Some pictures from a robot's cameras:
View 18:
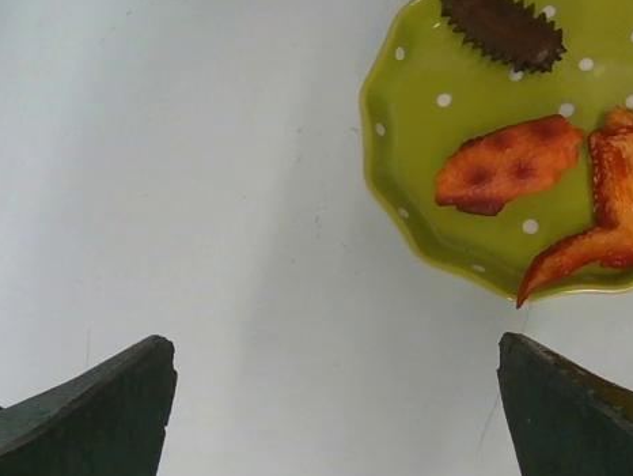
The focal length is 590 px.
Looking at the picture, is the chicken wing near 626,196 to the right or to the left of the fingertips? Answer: right
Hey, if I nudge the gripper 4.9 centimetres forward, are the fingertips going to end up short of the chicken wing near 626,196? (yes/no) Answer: yes
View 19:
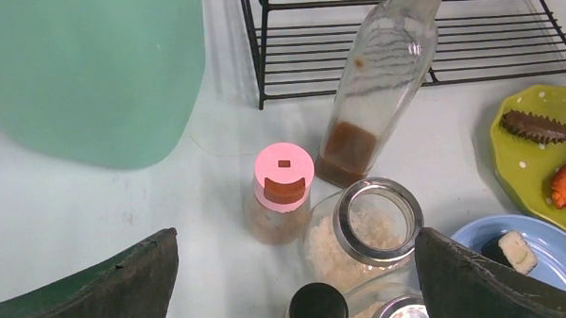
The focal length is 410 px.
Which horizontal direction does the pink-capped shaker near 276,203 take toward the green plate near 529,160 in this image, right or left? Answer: right
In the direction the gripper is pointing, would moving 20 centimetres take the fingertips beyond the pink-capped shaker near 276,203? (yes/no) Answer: yes
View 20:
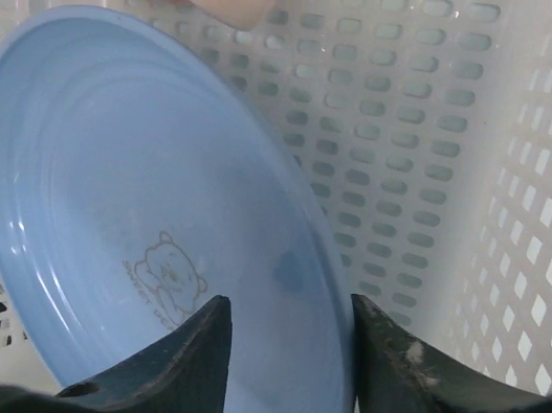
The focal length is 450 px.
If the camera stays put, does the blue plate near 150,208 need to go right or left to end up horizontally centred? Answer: right
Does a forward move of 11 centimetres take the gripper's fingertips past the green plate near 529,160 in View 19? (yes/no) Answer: no
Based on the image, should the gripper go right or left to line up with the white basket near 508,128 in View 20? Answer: right
